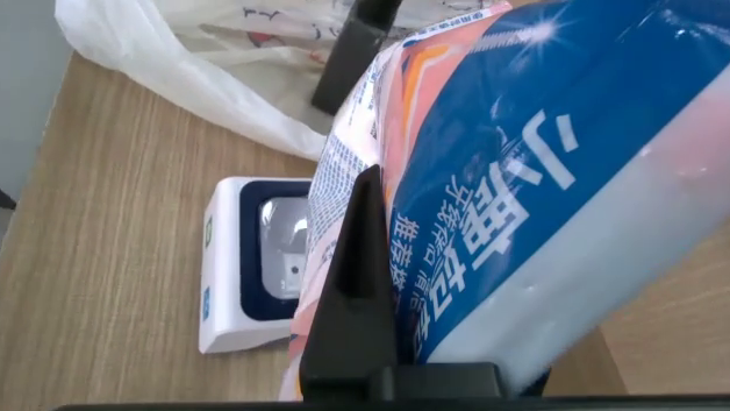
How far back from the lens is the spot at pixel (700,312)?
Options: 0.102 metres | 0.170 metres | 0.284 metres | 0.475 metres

0.284 metres

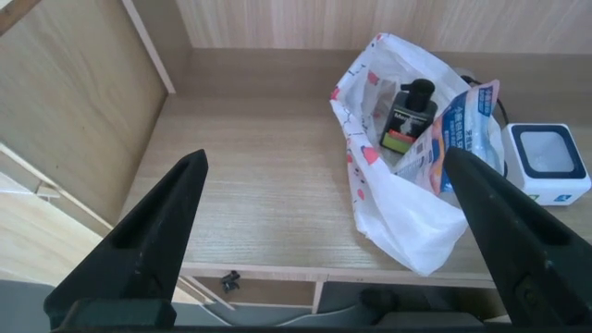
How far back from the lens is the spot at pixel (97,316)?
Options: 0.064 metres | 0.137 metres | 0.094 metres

0.064 metres

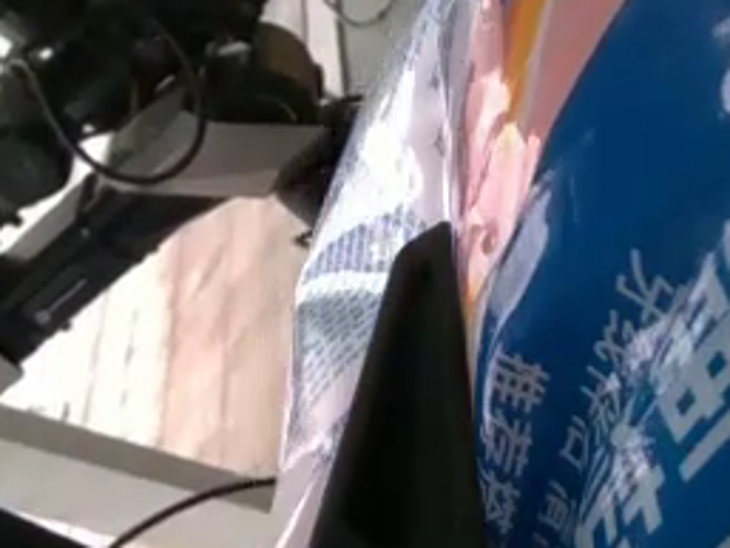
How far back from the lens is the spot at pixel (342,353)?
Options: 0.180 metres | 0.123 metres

0.123 metres

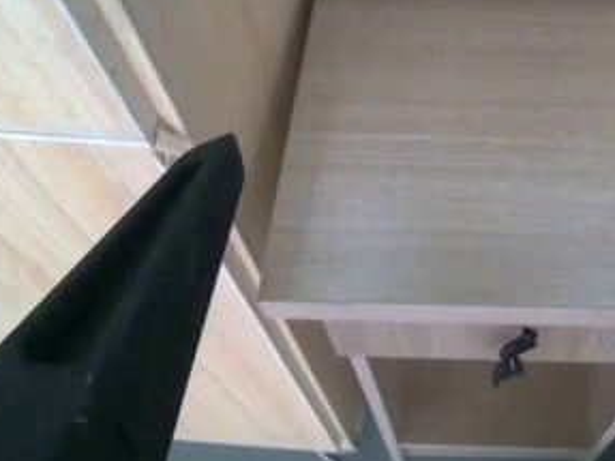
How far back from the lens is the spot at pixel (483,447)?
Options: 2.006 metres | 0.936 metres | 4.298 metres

0.936 metres

